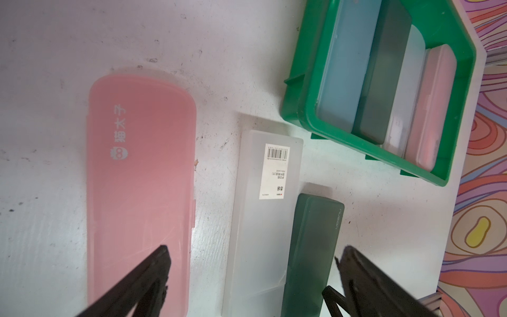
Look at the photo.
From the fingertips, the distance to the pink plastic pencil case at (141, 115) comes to 12.6 centimeters.
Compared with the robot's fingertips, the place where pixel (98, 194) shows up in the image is higher.
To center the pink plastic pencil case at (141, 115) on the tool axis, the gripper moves 8.8 centimeters to the left and 5.2 centimeters up.
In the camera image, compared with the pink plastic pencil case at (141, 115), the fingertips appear lower.
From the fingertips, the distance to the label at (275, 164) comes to 10.6 centimeters.
